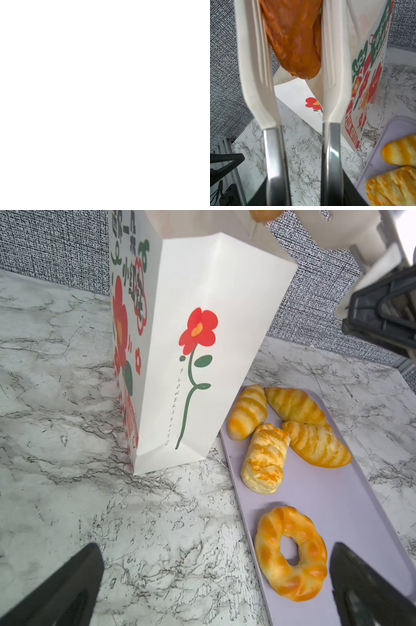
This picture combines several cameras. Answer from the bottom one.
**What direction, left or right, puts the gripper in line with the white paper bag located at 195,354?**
left

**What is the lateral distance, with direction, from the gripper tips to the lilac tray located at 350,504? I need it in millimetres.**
right by 238

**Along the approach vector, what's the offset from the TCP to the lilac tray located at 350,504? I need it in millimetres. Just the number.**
236

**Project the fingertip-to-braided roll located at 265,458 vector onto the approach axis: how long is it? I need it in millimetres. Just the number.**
226

